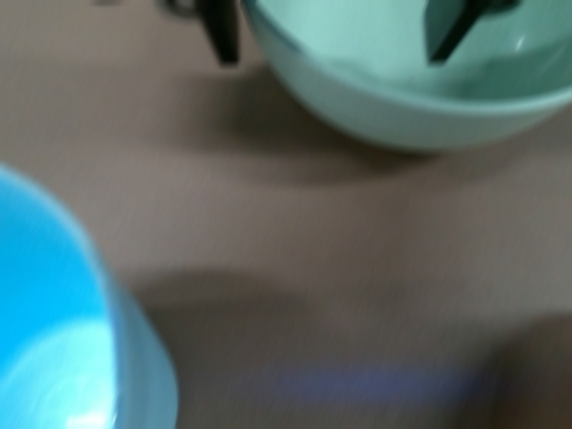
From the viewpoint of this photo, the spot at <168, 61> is 18.3 cm away.
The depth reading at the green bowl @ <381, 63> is 18.5 cm.
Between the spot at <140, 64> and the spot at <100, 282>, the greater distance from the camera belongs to the spot at <140, 64>.
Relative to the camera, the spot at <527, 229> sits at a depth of 15.7 cm.
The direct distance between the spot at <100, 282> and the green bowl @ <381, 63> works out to 14.8 cm.
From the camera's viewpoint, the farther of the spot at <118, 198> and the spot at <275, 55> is the spot at <118, 198>.
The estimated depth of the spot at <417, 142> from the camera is 13.4 cm.
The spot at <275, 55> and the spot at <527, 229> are 11.7 cm apart.
